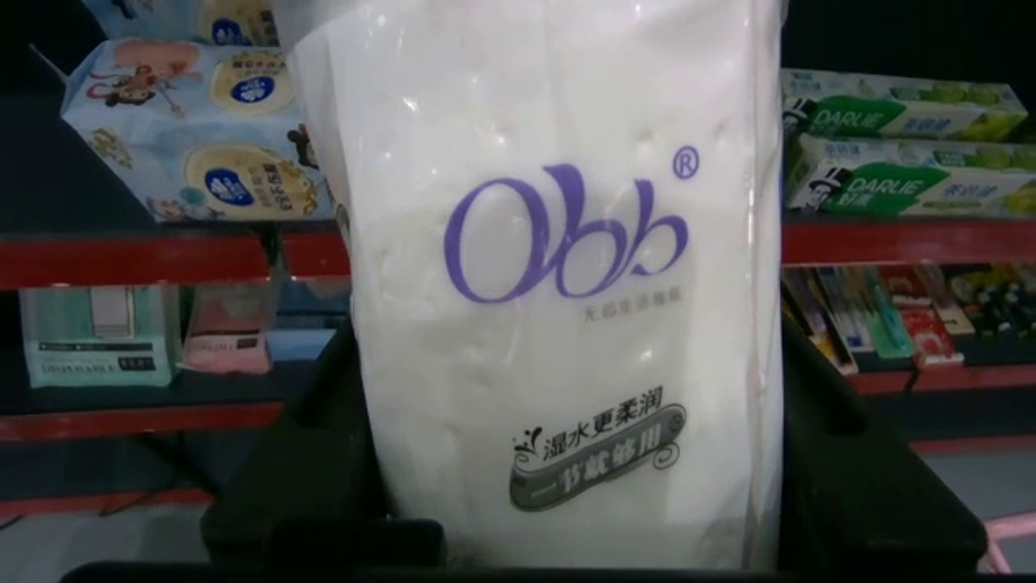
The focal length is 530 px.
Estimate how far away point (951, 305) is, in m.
0.842
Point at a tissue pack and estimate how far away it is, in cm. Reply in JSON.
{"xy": [182, 110], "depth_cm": 30.0}
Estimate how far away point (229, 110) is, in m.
0.300
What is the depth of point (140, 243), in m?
0.377
